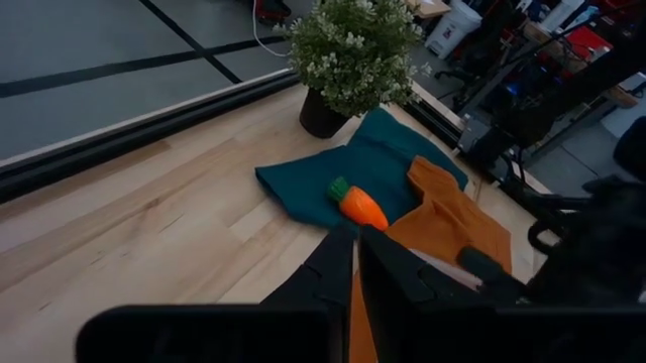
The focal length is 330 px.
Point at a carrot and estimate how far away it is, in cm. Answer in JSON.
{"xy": [359, 208], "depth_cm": 40.7}
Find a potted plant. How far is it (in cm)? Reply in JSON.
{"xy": [355, 38], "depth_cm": 36.6}
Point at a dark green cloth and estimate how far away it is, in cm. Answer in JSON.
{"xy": [370, 161], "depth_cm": 52.7}
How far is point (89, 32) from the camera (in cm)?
175.2
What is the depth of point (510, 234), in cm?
58.4
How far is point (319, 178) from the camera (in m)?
0.445
